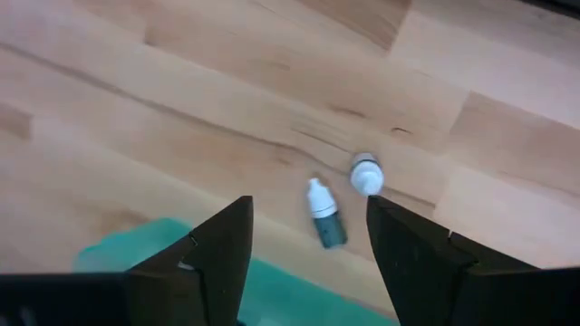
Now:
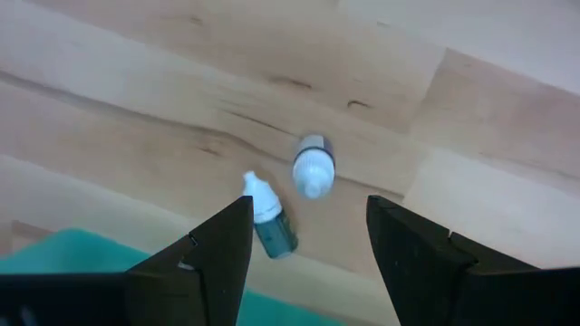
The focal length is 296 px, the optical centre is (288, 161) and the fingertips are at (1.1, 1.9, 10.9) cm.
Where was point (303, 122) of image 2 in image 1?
[356, 142]
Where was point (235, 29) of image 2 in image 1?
[307, 71]
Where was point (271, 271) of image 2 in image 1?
[321, 260]
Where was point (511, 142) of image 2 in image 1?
[523, 164]
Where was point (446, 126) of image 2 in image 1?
[471, 150]
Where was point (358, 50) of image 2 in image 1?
[401, 90]
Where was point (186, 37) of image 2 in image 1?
[269, 76]
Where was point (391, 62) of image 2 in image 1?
[427, 99]
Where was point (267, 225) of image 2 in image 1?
[325, 221]
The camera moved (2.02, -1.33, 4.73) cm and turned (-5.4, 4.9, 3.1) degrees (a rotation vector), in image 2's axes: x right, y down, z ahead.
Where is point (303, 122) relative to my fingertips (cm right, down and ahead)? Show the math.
In image 1: (356, 142)
Lens distortion: small
Without the rotation = (356, 142) rotated by (5.4, -4.9, -3.1) degrees = (329, 111)
Parallax in x = 329 − 303 = 26 px
Pixels from centre = 329 − 288 = 41 px
Depth = (focal length × move right − pixels from centre × move ahead) / parallax = (296 × 2.02 − 41 × 4.73) / 26 = (597.92 − 193.93) / 26 = 403.99 / 26 = 15.5 cm
Right of the camera = (x − centre x) × depth / focal length = (303 − 288) × 15.5 / 296 = 0.8 cm
Down from the camera = (y − centre y) × depth / focal length = (122 − 161) × 15.5 / 296 = -2.0 cm
Offset = (right, down, depth) − fingertips = (0.8, -2.0, 15.5) − (1.1, 1.9, 10.9) = (-0.3, -3.9, 4.6) cm
Between the fingers? no
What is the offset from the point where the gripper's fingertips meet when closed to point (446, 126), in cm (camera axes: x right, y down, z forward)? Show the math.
In image 1: (471, 150)
Lens distortion: small, but the point shifts too little to triangulate reliably
Estimated depth ≈ 14.4 cm
Right of the camera = (x − centre x) × depth / focal length = (446 − 288) × 14.4 / 296 = 7.7 cm
Down from the camera = (y − centre y) × depth / focal length = (126 − 161) × 14.4 / 296 = -1.7 cm
Offset = (right, down, depth) − fingertips = (7.7, -1.7, 14.4) − (1.1, 1.9, 10.9) = (6.6, -3.6, 3.5) cm
Between the fingers? no
